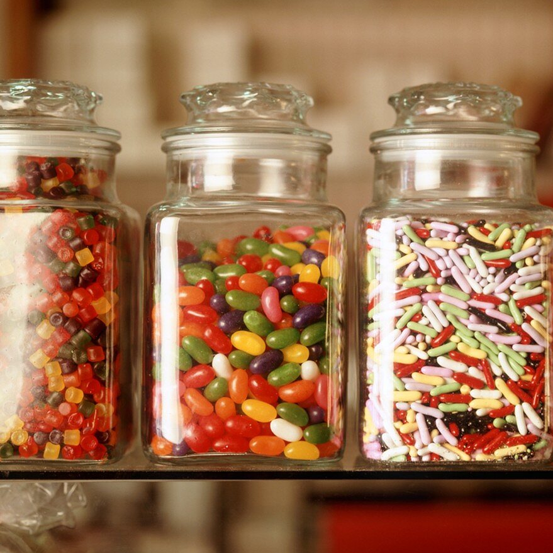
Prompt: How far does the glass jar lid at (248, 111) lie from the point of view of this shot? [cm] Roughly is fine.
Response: approx. 68 cm

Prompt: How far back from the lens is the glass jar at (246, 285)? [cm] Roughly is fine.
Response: approx. 64 cm

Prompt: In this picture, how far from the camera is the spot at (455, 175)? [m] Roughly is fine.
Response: approx. 0.67 m

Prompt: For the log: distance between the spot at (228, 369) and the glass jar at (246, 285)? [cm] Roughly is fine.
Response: approx. 5 cm

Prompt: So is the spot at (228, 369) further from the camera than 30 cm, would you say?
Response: yes

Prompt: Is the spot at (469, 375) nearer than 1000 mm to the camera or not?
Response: yes

